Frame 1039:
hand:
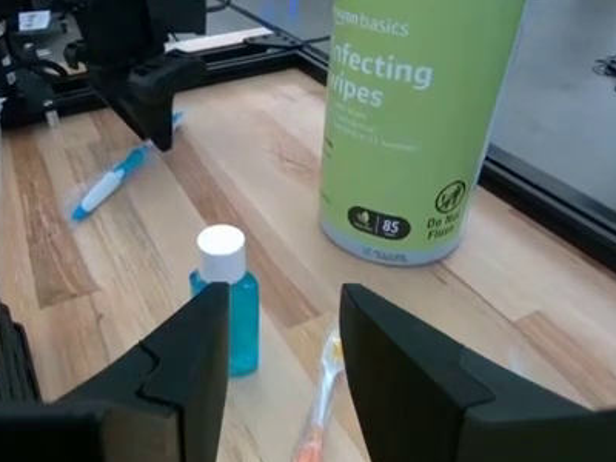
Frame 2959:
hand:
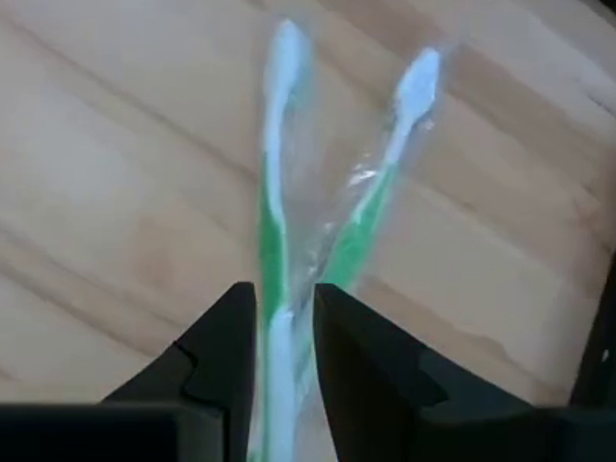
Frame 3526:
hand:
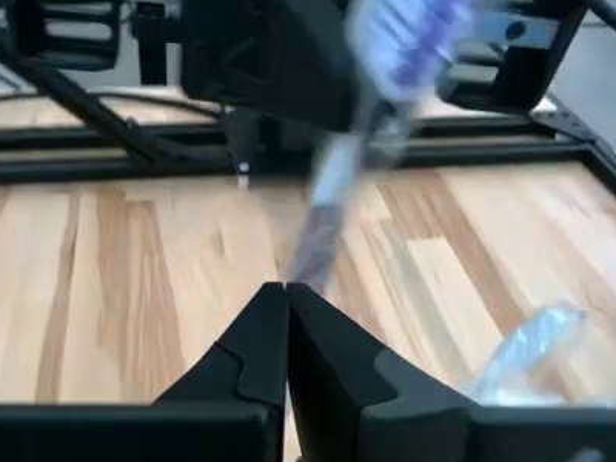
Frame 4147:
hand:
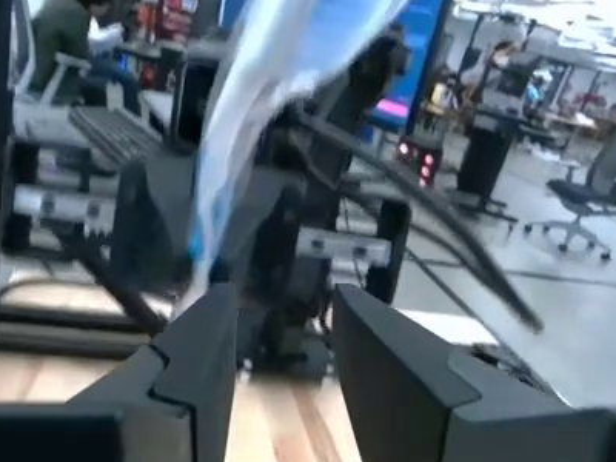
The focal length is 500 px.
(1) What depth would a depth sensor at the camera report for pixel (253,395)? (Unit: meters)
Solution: approx. 0.584 m
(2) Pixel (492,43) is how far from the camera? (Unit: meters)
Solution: approx. 5.045 m
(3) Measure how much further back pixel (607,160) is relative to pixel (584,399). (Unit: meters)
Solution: approx. 2.024 m
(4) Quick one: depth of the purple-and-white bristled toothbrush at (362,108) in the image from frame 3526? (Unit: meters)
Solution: approx. 0.094 m
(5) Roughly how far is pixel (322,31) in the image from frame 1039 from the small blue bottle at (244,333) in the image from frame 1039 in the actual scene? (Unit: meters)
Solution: approx. 3.497 m
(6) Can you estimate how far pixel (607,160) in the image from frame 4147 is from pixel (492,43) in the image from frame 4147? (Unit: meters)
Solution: approx. 1.496 m
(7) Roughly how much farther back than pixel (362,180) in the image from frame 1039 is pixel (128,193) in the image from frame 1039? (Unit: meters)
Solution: approx. 0.087 m
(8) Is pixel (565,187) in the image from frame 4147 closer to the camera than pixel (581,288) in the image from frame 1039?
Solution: no
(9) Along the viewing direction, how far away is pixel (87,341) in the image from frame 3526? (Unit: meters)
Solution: approx. 0.364 m
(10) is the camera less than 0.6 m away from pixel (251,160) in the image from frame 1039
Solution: yes
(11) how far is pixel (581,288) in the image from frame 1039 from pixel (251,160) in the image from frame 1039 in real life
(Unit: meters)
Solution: approx. 0.275 m
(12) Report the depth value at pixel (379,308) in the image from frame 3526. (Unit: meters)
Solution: approx. 0.439 m
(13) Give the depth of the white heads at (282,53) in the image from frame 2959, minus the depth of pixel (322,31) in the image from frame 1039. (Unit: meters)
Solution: -3.258 m
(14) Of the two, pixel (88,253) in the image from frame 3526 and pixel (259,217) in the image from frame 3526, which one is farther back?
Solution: pixel (259,217) in the image from frame 3526
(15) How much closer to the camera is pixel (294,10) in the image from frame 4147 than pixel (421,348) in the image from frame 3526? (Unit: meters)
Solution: 0.335 m
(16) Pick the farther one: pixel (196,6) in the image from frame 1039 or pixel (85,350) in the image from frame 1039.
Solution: pixel (196,6) in the image from frame 1039
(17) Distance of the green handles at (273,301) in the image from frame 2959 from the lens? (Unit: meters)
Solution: approx. 0.176 m
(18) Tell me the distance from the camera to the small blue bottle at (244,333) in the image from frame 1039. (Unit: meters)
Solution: approx. 0.262 m
